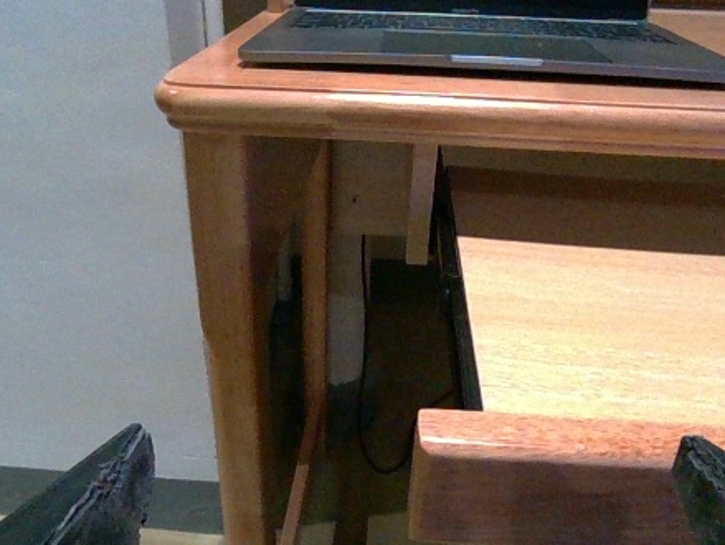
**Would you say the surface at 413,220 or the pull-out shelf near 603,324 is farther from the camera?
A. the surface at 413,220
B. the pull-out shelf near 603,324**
A. the surface at 413,220

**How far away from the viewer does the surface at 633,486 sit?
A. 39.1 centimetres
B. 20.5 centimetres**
B. 20.5 centimetres

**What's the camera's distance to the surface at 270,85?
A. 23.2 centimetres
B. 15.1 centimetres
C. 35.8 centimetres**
C. 35.8 centimetres

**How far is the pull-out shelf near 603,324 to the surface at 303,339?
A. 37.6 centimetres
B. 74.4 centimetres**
B. 74.4 centimetres

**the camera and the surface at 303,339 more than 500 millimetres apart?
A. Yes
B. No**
A. Yes

